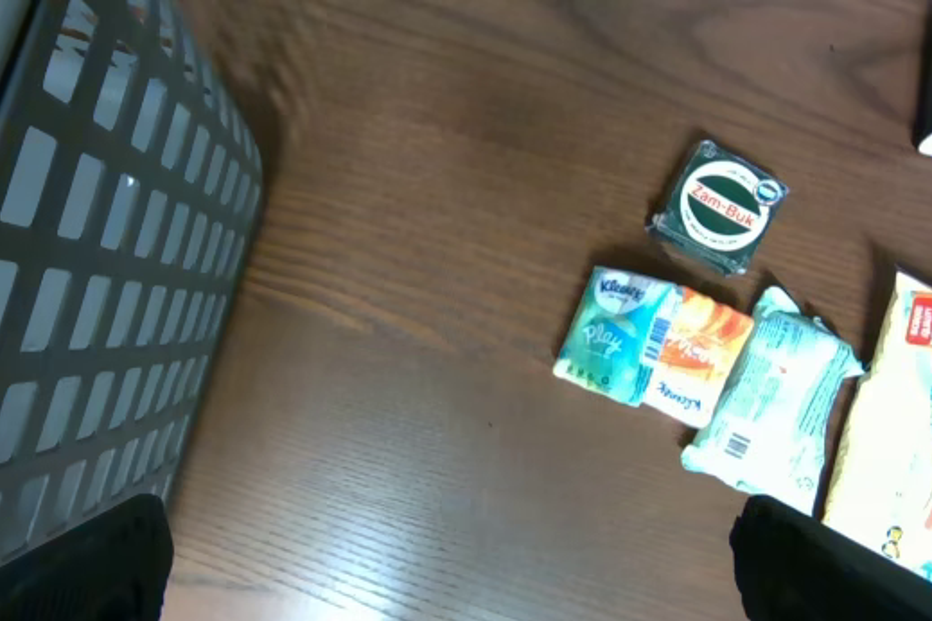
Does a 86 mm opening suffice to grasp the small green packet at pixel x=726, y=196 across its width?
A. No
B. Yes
B.
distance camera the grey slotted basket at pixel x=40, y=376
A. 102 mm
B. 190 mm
B.
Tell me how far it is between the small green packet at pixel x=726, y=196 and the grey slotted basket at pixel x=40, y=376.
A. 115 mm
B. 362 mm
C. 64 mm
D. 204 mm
B.
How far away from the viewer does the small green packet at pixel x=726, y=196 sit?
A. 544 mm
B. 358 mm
B.
